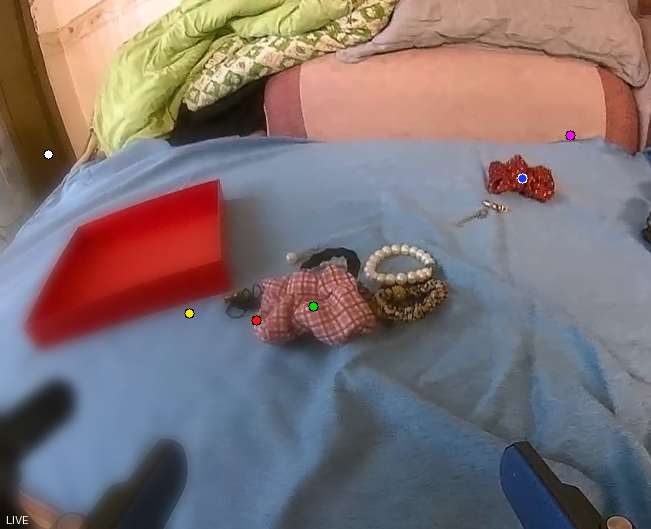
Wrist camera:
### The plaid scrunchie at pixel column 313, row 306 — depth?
About 25.5 cm.

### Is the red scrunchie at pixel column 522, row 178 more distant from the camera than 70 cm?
No.

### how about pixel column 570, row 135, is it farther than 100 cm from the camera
No.

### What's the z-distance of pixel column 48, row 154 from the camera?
About 105.9 cm.

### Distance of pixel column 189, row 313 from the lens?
About 33.8 cm.

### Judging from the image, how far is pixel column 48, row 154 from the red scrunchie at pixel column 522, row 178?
About 142.1 cm.

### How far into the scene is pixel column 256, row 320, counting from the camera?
About 27.3 cm.

